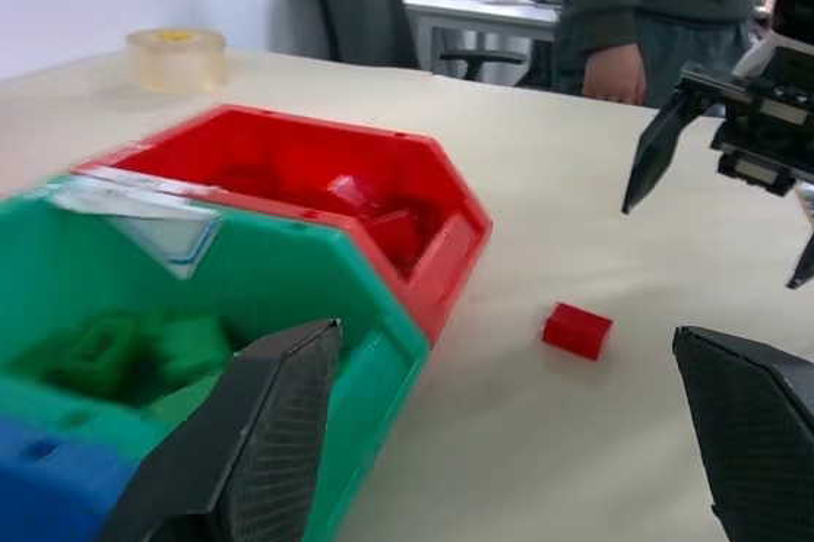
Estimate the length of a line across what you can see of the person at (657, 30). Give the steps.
Physical span: about 30.8 cm
Edges: (556, 30), (747, 30)
Apparent span = 747 - 556 = 191 px
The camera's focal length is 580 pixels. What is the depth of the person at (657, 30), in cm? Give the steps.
Depth = focal length * physical span / apparent span = 580 * 30.8 / 191 = 93.5 cm
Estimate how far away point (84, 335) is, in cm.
25.1
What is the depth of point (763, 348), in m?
0.083
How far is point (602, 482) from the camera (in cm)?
23.3
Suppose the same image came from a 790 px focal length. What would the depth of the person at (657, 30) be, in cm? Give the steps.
Depth = focal length * physical span / apparent span = 790 * 30.8 / 191 = 127.4 cm
